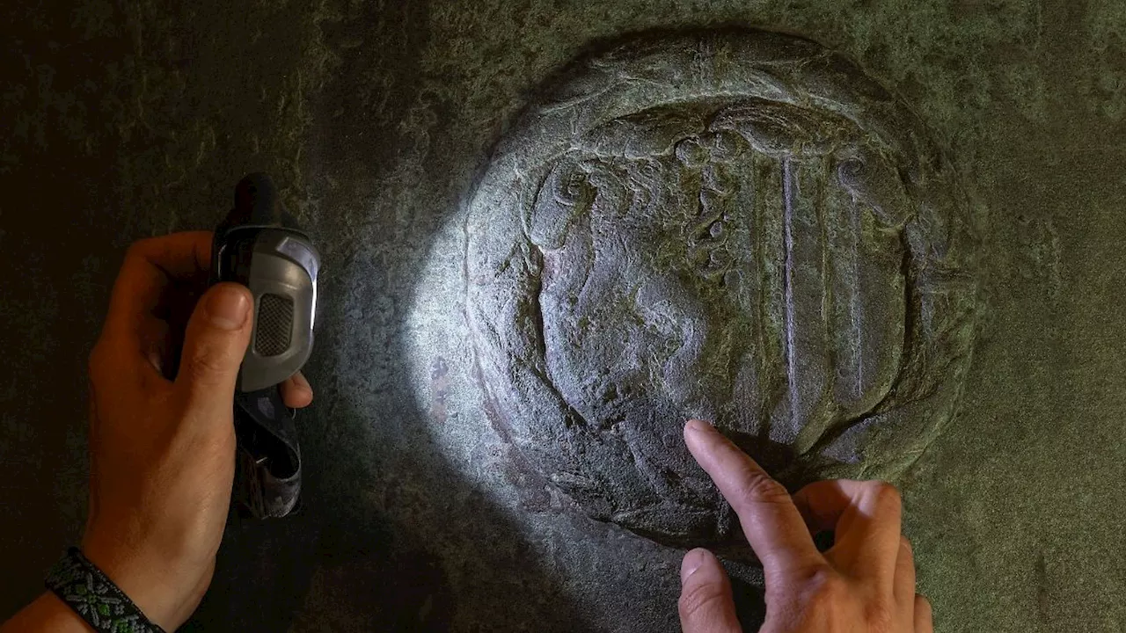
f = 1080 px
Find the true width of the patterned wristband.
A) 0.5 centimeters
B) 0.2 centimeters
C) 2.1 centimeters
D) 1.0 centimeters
C

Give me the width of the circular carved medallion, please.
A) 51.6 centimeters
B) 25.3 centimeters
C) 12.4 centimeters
B

